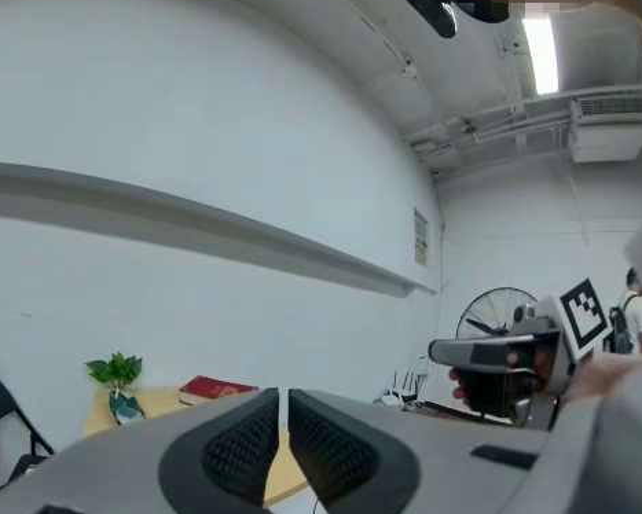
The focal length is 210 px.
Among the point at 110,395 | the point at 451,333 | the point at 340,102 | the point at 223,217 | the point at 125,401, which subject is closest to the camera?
the point at 110,395

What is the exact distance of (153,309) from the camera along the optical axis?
637 millimetres

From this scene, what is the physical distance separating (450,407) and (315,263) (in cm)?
257.0

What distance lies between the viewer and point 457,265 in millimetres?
2637

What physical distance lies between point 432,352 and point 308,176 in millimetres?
1058

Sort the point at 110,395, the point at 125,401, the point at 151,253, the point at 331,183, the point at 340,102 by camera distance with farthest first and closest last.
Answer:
the point at 340,102
the point at 331,183
the point at 151,253
the point at 125,401
the point at 110,395

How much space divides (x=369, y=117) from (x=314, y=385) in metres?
2.25

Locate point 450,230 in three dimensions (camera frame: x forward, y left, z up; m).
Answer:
(2.828, -1.840, 0.411)

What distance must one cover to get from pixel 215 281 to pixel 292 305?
45.7 centimetres

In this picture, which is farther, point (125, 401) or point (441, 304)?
point (441, 304)

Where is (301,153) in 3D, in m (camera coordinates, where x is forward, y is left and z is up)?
(1.103, 0.092, 0.574)

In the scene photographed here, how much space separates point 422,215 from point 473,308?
1.23 meters

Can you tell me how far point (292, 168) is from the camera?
103.9 centimetres

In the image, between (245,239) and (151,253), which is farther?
(245,239)

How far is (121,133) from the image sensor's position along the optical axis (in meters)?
0.49

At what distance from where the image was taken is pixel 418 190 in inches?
95.46

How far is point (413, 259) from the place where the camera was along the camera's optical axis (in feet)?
6.71

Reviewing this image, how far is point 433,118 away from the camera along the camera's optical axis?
2080 millimetres

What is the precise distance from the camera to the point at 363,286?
1649 mm

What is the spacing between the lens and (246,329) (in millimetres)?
917

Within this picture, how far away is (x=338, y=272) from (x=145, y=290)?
3.781ft

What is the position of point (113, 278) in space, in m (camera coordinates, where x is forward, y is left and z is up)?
(0.545, 0.771, -0.055)

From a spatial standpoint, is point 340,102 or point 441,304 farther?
point 441,304
